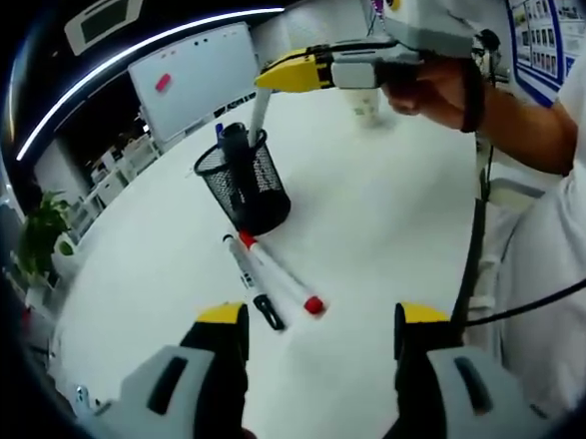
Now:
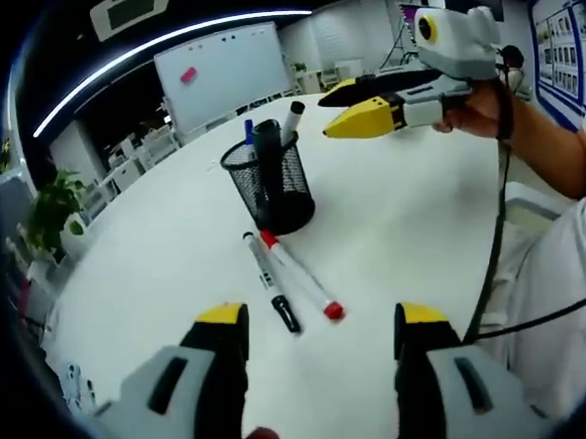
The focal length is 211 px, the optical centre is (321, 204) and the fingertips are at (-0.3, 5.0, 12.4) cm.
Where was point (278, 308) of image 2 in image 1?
[260, 307]
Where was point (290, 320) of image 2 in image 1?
[272, 318]
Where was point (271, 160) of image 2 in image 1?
[240, 162]
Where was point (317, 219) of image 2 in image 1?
[294, 216]
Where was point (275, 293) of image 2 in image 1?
[256, 292]
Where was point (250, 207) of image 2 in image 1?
[226, 209]
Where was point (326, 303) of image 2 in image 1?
[307, 299]
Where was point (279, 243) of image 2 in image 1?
[257, 243]
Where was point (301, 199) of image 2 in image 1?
[277, 197]
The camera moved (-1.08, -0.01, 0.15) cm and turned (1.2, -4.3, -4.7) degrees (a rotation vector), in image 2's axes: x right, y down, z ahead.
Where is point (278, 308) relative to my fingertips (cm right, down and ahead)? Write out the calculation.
In image 1: (260, 307)
Lens distortion: too large to triangulate
Depth by eye ≈ 15.7 cm
Right of the camera ≈ -3.6 cm
Down from the camera ≈ 8.7 cm
Offset = (right, down, depth) − fingertips = (-3.6, 8.7, 15.7) − (-0.3, 5.0, 12.4) = (-3.3, 3.7, 3.3) cm
Between the fingers? no
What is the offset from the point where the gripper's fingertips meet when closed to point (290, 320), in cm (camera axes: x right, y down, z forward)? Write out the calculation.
In image 1: (272, 318)
Lens distortion: too large to triangulate
Depth by eye ≈ 14.7 cm
Right of the camera ≈ -2.5 cm
Down from the camera ≈ 9.2 cm
Offset = (right, down, depth) − fingertips = (-2.5, 9.2, 14.7) − (-0.3, 5.0, 12.4) = (-2.2, 4.2, 2.3) cm
Between the fingers? no
